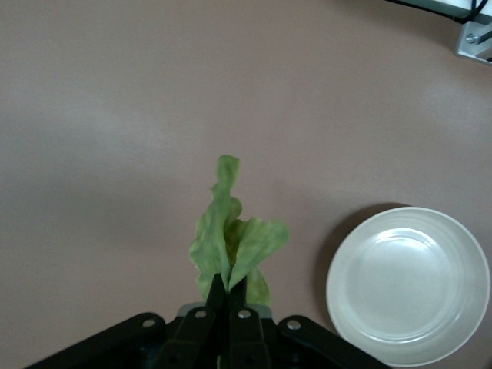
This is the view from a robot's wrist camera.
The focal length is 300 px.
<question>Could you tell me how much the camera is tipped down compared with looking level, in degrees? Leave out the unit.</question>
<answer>87</answer>
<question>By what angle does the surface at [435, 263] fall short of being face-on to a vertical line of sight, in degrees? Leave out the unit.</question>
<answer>1</answer>
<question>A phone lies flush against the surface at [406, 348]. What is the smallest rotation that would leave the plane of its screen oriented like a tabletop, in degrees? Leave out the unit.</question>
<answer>29</answer>
